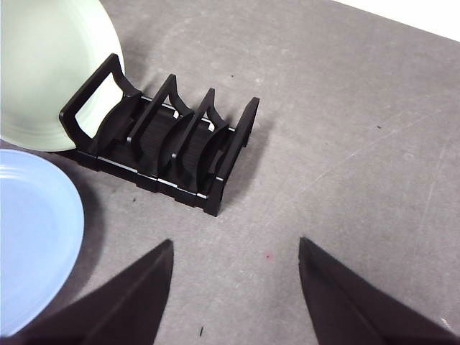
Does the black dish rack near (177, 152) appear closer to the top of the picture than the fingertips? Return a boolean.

True.

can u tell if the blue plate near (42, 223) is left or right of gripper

Left for the blue plate near (42, 223).

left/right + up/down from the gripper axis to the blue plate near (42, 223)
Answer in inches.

To center the blue plate near (42, 223) on the tool axis, the gripper moves 7.6 inches to the left and 3.7 inches down.

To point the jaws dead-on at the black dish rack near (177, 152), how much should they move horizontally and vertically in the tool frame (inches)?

The gripper should go 2.2 inches to the left and 0.9 inches down.

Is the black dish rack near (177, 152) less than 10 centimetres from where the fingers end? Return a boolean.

false

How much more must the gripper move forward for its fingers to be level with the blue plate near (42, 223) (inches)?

Approx. 7.1 inches.

